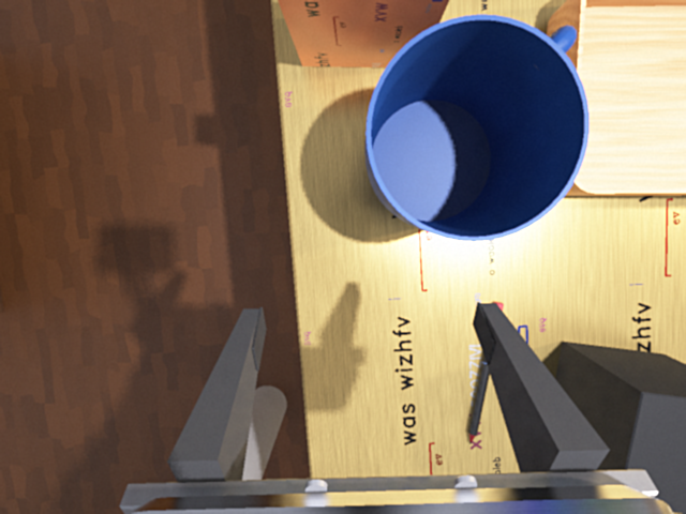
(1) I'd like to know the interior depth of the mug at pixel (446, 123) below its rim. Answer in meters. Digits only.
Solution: 0.112
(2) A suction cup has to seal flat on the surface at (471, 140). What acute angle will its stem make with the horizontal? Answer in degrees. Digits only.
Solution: 90
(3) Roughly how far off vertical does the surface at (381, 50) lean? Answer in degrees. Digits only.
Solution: 0
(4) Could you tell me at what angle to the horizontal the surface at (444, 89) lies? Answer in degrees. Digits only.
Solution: 86
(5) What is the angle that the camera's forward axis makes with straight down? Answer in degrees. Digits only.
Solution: 7
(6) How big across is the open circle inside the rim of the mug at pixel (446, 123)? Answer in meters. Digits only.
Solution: 0.090
